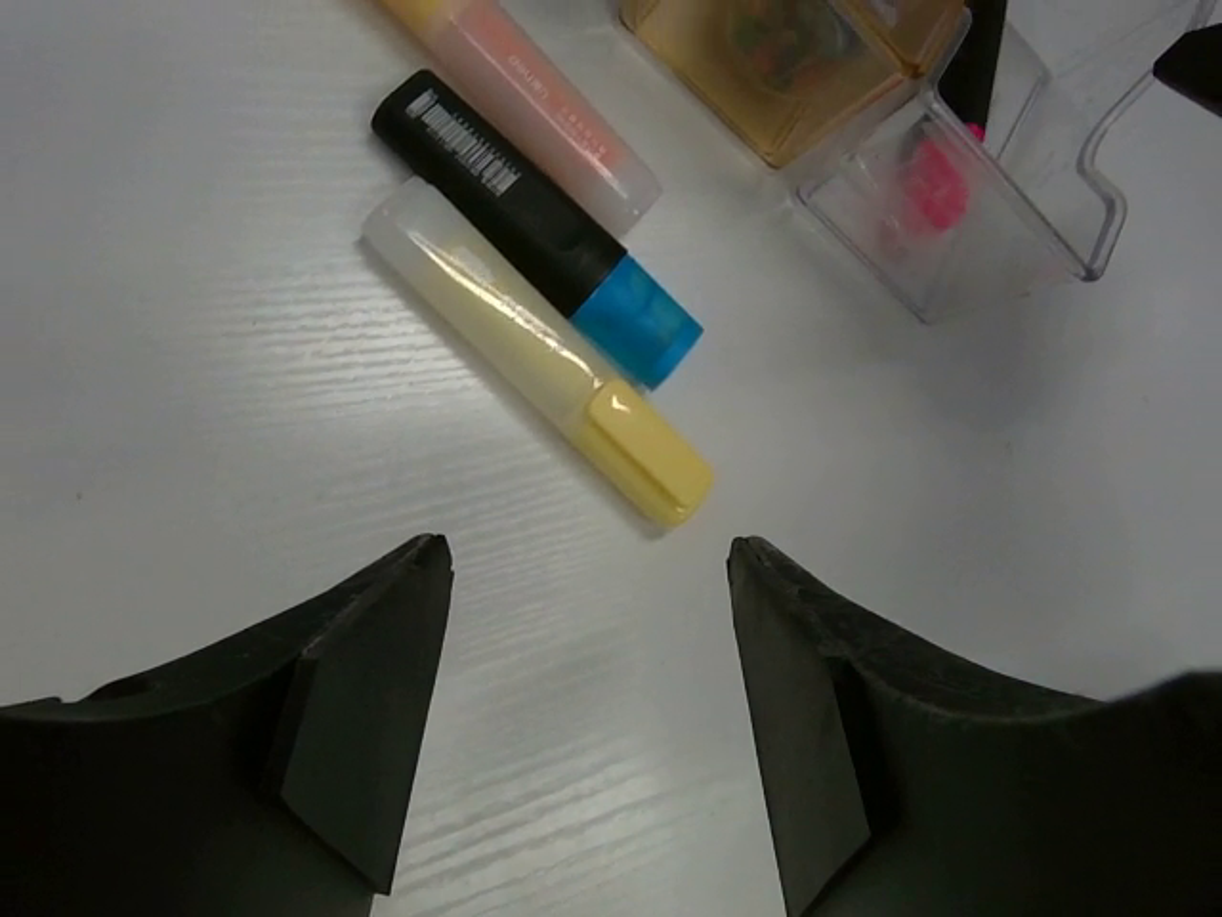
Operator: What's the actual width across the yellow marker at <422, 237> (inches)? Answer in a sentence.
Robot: The true width of the yellow marker at <422, 237> is 0.9 inches.
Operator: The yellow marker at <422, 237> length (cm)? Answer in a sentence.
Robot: Tip to tip, the yellow marker at <422, 237> measures about 11.5 centimetres.
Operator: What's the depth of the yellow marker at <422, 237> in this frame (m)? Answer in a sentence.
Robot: The z-distance from the camera to the yellow marker at <422, 237> is 0.191 metres.
